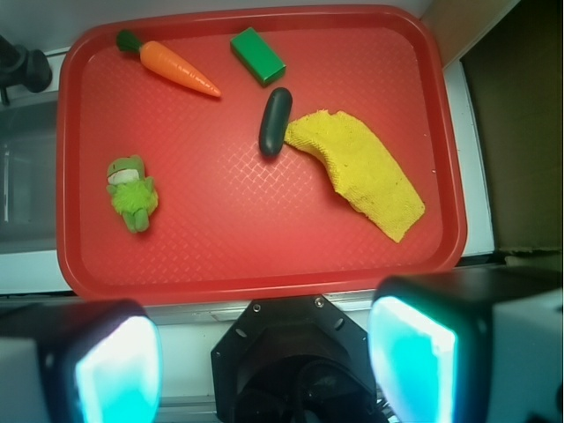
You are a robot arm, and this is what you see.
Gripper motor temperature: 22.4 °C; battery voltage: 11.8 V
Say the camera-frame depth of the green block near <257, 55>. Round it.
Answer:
11 in
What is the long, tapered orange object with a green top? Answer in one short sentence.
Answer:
It is a carrot.
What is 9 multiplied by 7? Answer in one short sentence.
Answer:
9 multiplied by 7 is 63.
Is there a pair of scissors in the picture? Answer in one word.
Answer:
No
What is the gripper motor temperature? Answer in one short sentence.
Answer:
The gripper motor temperature is 22.4 °C.
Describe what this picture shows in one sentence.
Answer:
A robot's gripper is positioned near a red tray holding several small objects, including a toy carrot, a yellow cloth and a green plush toy.
